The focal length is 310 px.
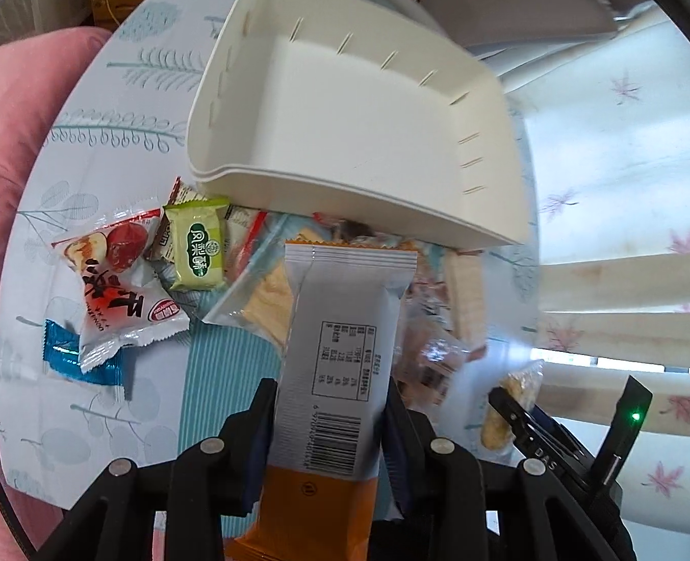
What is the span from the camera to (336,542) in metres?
0.071

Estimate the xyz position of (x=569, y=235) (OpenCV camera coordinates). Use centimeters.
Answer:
(35.6, -7.9, 40.2)

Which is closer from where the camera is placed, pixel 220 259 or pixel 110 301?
pixel 110 301

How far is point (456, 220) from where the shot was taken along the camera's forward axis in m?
0.255

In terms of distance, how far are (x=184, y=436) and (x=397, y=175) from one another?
34.3cm

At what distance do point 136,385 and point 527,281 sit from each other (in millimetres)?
535

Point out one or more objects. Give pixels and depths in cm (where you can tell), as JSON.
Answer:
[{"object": "green packet", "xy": [199, 244], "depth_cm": 21.9}, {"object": "white tray", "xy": [360, 116], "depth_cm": 32.9}, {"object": "leaf-patterned curtain", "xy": [630, 167]}, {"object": "blue wrapper", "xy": [64, 356], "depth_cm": 16.6}]

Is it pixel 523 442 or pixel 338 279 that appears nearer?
pixel 338 279

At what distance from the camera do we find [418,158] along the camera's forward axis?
36.0 centimetres

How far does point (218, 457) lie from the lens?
6.4 cm

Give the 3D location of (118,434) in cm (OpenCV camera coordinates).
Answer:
(-19.3, 12.8, 19.2)

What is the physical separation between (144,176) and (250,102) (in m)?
0.127

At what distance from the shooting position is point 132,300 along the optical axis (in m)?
0.171

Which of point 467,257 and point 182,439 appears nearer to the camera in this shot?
point 182,439

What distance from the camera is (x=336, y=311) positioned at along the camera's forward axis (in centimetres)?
10.7

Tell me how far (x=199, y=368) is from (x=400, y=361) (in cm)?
17.1

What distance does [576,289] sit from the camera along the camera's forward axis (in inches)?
14.64

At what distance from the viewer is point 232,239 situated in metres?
0.244
